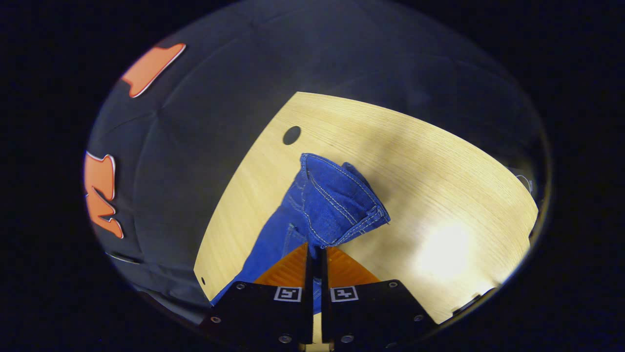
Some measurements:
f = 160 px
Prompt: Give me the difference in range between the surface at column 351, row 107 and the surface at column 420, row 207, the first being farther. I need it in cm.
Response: 12 cm.

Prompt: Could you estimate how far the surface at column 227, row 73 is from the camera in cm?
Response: 23 cm.

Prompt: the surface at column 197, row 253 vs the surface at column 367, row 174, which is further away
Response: The surface at column 197, row 253.

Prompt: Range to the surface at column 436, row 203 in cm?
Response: 15 cm.

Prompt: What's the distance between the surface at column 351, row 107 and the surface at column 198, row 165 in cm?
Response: 41 cm.

